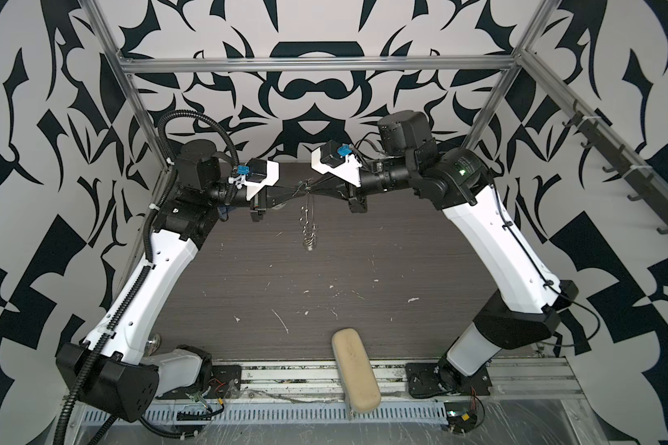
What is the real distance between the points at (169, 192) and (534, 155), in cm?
96.8
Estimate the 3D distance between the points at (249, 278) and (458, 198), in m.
0.68
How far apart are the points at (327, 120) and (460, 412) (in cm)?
91.9
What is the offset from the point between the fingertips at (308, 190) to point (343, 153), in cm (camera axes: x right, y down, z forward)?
4.8, -5.4, -12.0
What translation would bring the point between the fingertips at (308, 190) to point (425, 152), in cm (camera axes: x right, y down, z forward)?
17.0, -5.5, -12.4
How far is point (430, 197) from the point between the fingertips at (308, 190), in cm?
22.2
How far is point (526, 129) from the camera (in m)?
0.91
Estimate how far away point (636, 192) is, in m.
0.59
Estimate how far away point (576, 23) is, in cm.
77.5
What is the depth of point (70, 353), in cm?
38.5
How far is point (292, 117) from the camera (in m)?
1.12
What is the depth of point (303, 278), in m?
0.93
